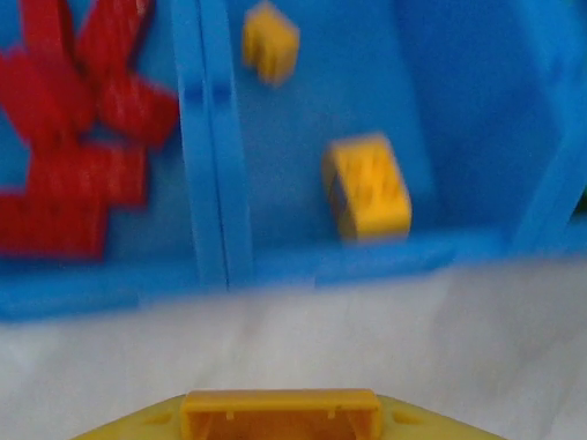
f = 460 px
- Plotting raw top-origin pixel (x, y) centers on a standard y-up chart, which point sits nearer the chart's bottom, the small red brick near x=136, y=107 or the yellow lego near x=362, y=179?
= the small red brick
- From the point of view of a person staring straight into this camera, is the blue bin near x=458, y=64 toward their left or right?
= left
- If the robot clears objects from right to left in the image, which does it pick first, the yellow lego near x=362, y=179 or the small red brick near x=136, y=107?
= the yellow lego
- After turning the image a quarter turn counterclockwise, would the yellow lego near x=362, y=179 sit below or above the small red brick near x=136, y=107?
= above
